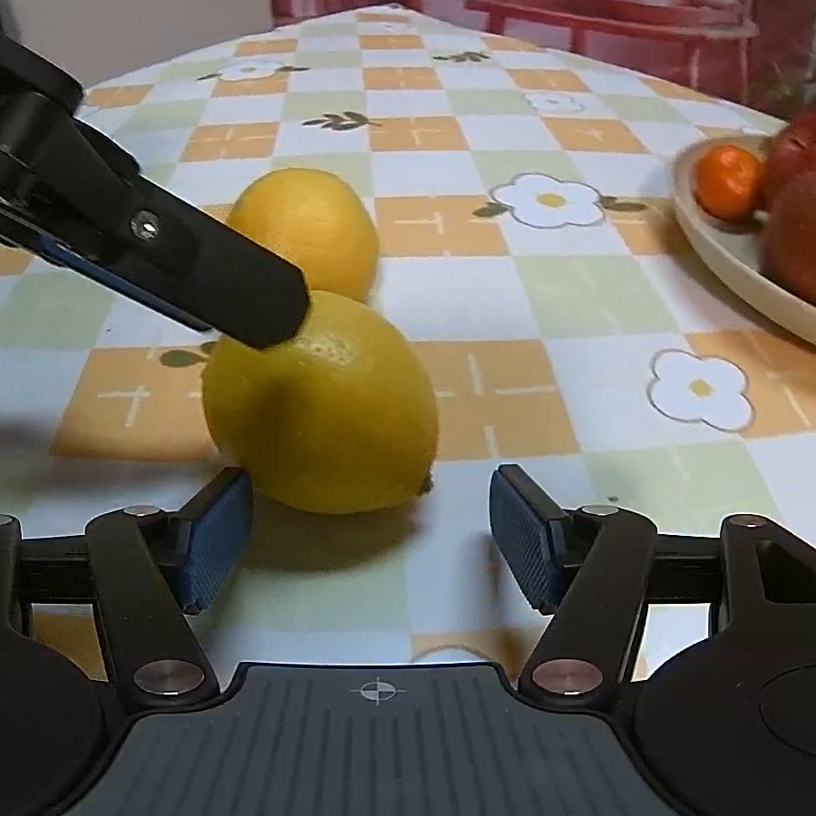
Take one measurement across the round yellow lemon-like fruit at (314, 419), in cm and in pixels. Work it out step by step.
True size: about 5.0 cm
Endpoints: (233, 461), (421, 366)
Size in pixels = sqrt((421 - 233)^2 + (461 - 366)^2) = 211 px
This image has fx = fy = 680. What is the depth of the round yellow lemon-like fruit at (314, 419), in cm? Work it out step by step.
Depth = focal length * true size / size in pixels = 680 * 5.0 / 211 = 16.1 cm
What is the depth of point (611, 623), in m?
0.07
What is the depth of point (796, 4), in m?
0.81
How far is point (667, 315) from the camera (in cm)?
24.3
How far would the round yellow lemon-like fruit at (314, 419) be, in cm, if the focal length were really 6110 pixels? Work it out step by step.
Depth = focal length * true size / size in pixels = 6110 * 5.0 / 211 = 144.8 cm
